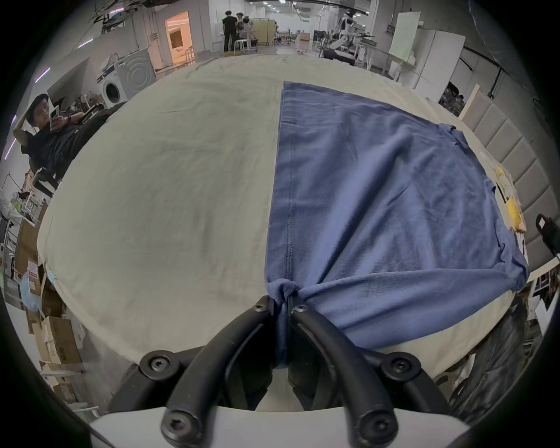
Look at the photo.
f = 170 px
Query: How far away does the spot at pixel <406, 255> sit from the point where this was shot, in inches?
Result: 5.3 inches
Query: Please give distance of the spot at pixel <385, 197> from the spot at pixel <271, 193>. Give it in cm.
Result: 12.4 centimetres
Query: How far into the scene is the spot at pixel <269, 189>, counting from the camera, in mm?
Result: 158 millimetres
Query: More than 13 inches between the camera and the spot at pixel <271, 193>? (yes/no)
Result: no
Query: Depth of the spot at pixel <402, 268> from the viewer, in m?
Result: 0.127 metres
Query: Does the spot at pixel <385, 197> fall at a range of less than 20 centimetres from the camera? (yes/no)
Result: yes
